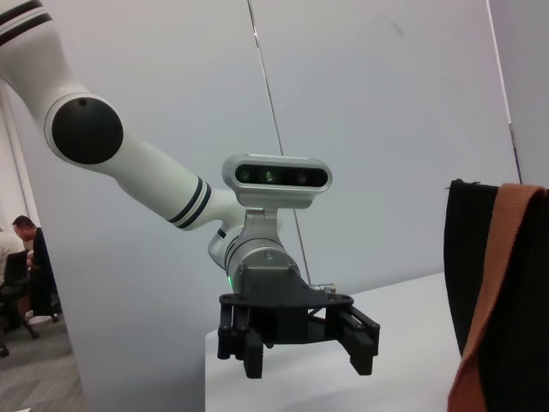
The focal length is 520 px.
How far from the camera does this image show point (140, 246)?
0.838 m

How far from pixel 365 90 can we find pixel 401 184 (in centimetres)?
17.3

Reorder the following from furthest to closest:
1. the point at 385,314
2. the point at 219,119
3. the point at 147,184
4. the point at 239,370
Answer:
the point at 219,119 → the point at 385,314 → the point at 239,370 → the point at 147,184

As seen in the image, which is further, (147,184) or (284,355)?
(284,355)

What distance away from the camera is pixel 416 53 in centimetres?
89.4

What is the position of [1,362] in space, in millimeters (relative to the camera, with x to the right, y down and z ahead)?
(-1876, 1046, 3522)

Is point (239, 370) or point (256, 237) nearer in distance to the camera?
point (256, 237)

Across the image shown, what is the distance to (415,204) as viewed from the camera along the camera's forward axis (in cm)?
90.6

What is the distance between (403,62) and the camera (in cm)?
89.2

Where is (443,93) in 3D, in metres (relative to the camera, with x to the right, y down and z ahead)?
(0.281, -0.197, 0.904)

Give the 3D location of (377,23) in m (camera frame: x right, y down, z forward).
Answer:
(0.164, -0.310, 0.883)

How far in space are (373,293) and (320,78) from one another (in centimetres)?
37.0

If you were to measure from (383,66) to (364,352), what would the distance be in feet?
2.019

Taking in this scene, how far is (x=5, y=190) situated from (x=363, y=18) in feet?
14.244

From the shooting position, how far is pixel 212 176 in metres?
0.854

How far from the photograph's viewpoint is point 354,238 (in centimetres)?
89.4

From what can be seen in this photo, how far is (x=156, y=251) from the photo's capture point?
84.2 centimetres

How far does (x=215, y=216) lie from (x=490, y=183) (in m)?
0.556

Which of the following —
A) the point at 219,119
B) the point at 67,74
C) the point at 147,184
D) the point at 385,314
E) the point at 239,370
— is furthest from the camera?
the point at 219,119

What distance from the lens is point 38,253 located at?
417.2cm

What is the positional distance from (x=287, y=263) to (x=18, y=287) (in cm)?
421.0

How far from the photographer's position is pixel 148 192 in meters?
0.524

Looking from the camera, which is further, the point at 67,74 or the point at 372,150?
the point at 372,150
